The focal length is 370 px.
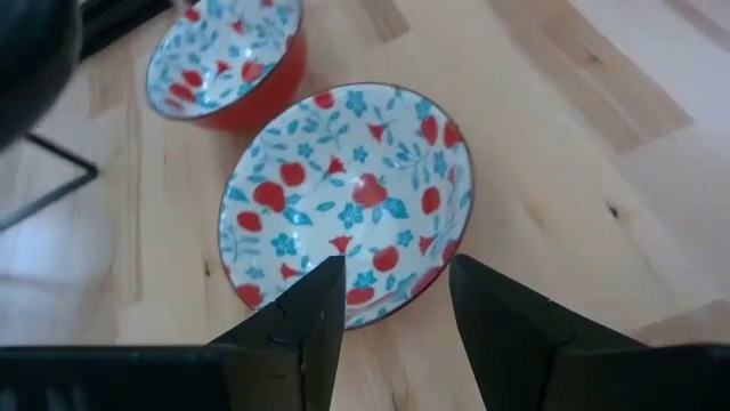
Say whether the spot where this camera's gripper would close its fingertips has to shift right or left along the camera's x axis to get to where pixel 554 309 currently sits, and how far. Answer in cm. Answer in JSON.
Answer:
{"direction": "right", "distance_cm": 2.6}

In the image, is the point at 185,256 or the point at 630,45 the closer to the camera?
the point at 630,45

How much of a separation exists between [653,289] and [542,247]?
0.046 meters

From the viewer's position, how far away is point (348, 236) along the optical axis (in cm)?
20.4

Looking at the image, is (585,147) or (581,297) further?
(585,147)

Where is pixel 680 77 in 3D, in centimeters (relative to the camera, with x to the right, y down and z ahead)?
(16.2, -6.8, 18.9)

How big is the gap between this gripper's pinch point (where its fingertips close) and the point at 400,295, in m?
0.032

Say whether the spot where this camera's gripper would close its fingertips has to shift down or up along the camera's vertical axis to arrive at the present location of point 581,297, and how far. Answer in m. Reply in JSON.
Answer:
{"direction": "down", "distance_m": 0.020}

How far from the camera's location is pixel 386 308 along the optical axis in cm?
13.5

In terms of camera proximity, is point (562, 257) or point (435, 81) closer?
point (562, 257)

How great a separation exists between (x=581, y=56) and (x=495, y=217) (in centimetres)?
11.2

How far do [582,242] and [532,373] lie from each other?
131 mm

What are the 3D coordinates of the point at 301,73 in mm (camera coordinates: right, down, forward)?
(-43, -89, 243)

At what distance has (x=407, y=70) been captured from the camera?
0.825ft

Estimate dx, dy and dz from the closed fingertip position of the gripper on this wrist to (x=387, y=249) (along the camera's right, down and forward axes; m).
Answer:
(0.000, 0.002, 0.083)

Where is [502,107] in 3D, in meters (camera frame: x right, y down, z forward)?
(0.079, -0.059, 0.216)

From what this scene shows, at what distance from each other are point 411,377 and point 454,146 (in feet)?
0.355

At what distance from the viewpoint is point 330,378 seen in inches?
3.28

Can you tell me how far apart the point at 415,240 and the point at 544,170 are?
0.078 m

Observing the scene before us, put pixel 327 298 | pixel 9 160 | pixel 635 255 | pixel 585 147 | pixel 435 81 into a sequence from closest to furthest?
pixel 327 298, pixel 635 255, pixel 585 147, pixel 435 81, pixel 9 160

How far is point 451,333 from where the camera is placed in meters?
0.176

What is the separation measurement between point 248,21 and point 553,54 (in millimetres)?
216

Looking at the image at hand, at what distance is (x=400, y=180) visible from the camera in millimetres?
200

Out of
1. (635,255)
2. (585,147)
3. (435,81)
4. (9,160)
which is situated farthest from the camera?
(9,160)

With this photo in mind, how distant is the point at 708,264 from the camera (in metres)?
0.154

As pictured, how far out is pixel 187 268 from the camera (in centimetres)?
24.4

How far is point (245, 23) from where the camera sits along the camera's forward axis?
27.9 cm
